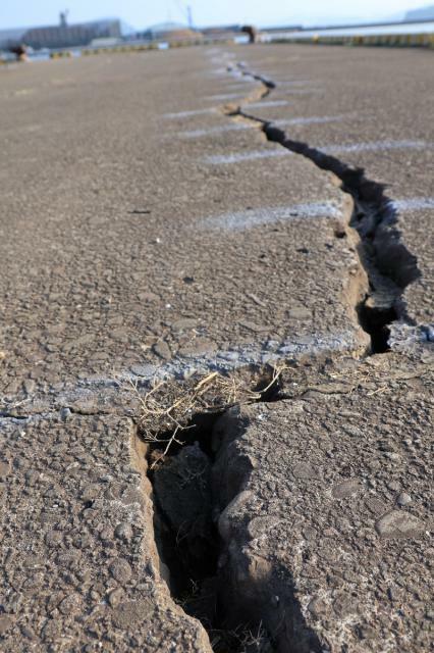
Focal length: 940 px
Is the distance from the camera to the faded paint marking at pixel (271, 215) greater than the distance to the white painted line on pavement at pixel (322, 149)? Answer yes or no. No.
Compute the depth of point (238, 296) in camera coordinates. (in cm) 151.4cm.
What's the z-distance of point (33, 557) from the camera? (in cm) 111.1cm.
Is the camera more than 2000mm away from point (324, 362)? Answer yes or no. No.
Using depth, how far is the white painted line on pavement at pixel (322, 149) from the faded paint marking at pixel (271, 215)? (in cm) 57.2cm.
